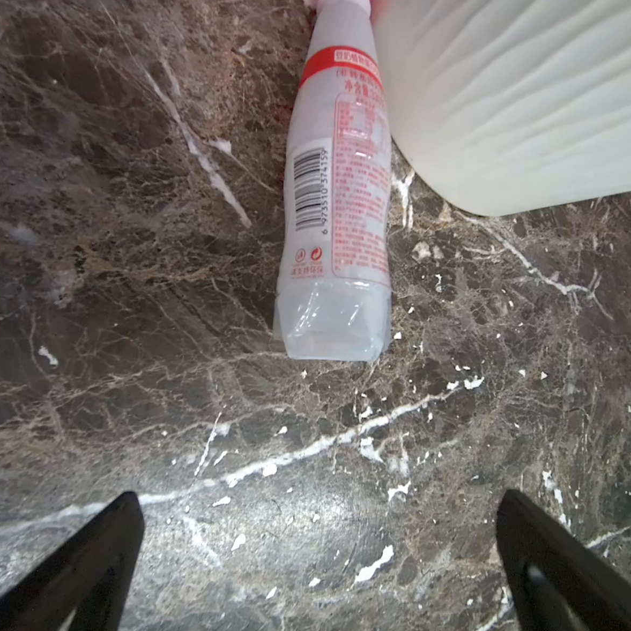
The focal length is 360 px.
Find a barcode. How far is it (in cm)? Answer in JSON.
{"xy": [311, 161], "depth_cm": 16.6}
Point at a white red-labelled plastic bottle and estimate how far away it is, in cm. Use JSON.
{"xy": [332, 316], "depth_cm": 15.4}
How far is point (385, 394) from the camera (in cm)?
23.4
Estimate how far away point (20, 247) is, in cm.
15.3
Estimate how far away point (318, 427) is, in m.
0.212
